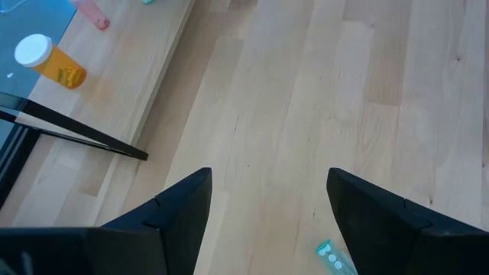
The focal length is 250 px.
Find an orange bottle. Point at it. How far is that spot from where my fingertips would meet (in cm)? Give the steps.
Where the fingertips would meet: at (269, 183), depth ≈ 11.0 cm
Orange bottle: at (38, 54), depth ≈ 30.1 cm
Ahead = object depth − fingertip depth = 30.1 − 11.0 = 19.1 cm
Right of the fingertips ≈ -26.6 cm
Down from the fingertips ≈ -12.4 cm
Straight-line distance = √(ahead² + right² + down²) = √(19.1² + (-26.6)² + (-12.4)²) = 35.0 cm
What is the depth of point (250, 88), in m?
0.37
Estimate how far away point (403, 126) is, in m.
0.32
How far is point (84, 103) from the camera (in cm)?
34.9
